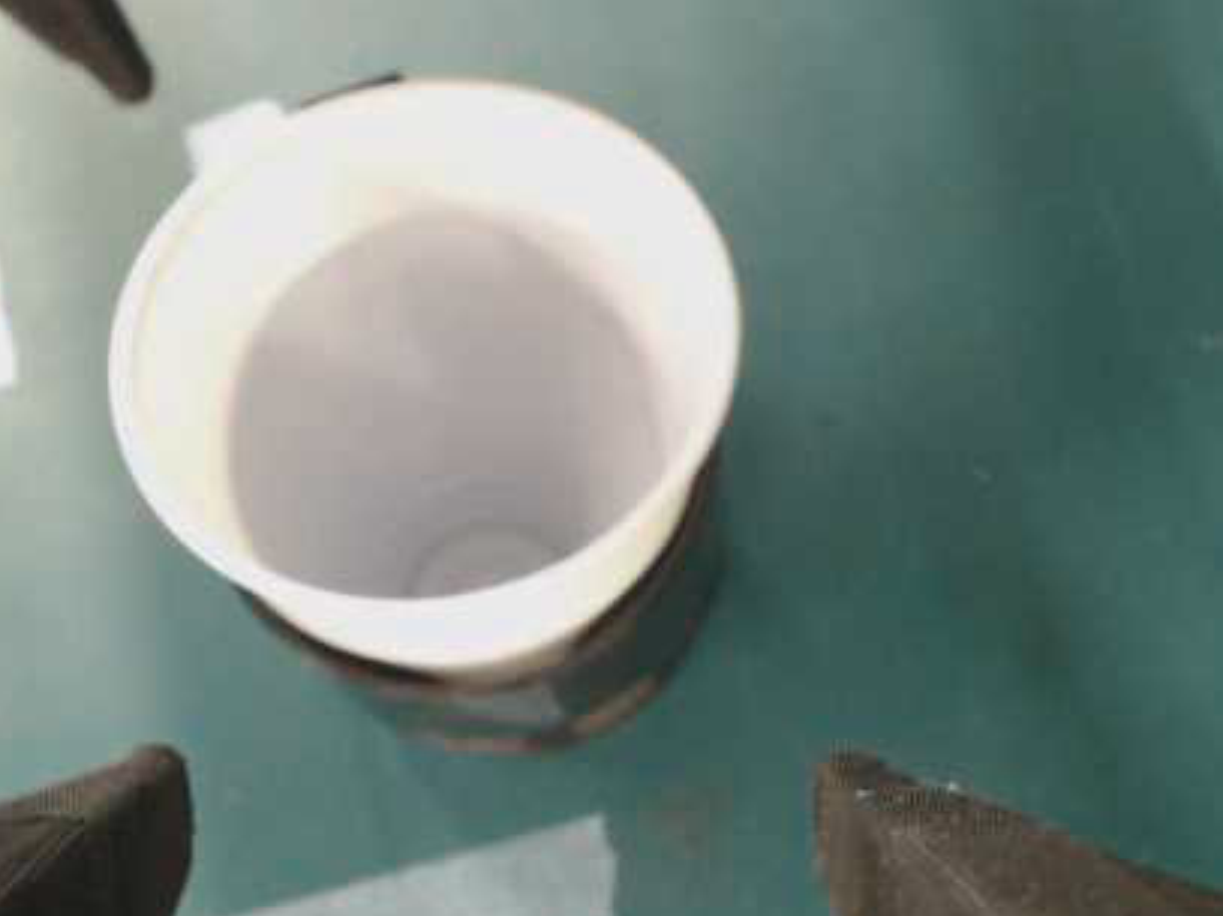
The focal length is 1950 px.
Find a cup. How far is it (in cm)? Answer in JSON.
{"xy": [437, 352], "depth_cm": 28.9}
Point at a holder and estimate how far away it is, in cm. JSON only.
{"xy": [542, 680], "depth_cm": 26.3}
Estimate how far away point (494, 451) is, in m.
0.304
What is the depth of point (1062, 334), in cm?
32.1
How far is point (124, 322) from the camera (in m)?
0.242
